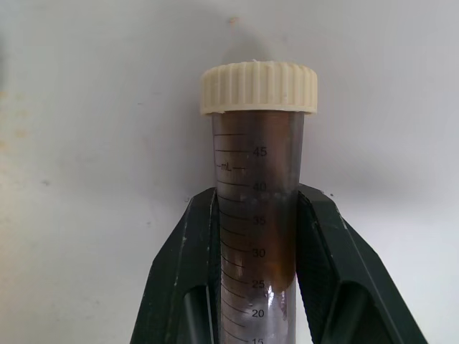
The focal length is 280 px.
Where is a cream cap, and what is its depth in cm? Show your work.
Pixel: (255, 85)
Edge pixels: (201, 88), (317, 86)
Size in pixels = √((317 - 201)² + (88 - 86)²) = 116 px
Physical size ≈ 3.1 cm
Depth = focal length · physical size / size in pixels = 280 · 3.1 / 116 = 7.5 cm
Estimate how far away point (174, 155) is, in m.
0.103
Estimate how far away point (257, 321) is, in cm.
8.4
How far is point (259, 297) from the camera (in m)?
0.083
